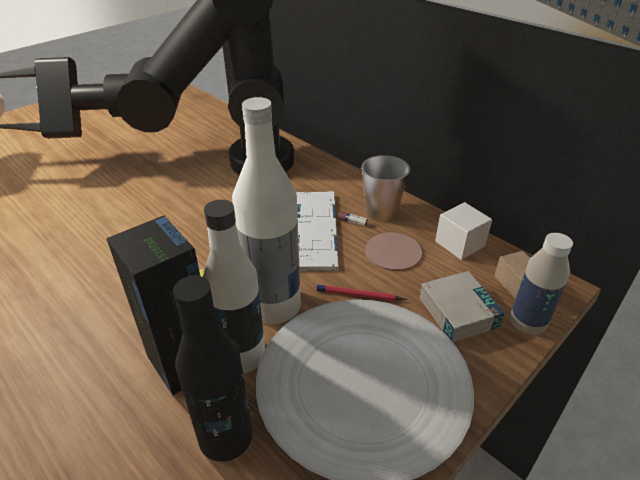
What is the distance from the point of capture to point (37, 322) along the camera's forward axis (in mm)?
697

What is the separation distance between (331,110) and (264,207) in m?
0.825

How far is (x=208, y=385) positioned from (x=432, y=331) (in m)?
0.321

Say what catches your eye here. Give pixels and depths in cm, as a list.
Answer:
- cup (381,190): 81.6 cm
- bottle (542,285): 62.4 cm

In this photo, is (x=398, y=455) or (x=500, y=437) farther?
(x=500, y=437)

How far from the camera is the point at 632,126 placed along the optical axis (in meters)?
0.836

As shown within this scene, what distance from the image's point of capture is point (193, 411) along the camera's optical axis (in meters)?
0.493

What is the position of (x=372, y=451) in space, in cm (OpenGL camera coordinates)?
(5.6, -22.6, -54.5)

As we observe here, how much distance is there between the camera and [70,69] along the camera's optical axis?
0.889 metres

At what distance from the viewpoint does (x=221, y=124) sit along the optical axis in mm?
1146

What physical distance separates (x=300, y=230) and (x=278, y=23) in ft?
2.428

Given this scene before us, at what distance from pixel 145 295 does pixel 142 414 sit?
0.173 meters

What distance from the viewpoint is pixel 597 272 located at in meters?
1.001

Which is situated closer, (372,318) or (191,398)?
(191,398)

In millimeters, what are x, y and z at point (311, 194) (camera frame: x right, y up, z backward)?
(-15, 82, -915)

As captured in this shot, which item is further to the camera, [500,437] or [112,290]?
[500,437]

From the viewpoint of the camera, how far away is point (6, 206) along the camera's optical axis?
905 mm

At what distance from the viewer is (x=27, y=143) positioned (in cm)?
108.1
